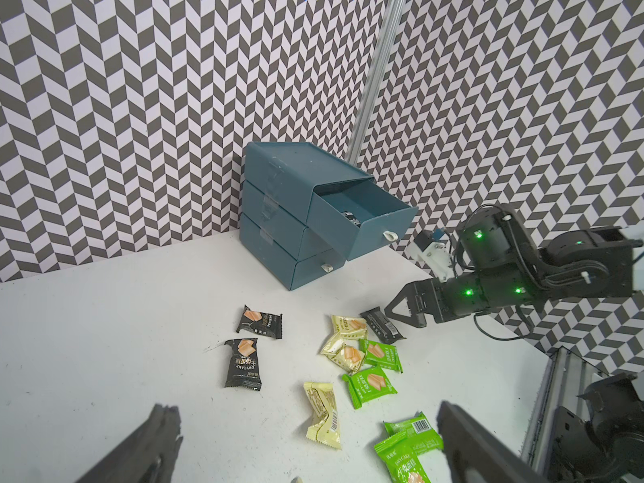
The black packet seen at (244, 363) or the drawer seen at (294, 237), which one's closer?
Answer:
That would be the black packet.
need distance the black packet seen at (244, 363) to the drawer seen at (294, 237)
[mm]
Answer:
~229 mm
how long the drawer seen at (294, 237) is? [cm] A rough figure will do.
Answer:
I'd put the drawer seen at (294, 237) at 21 cm.
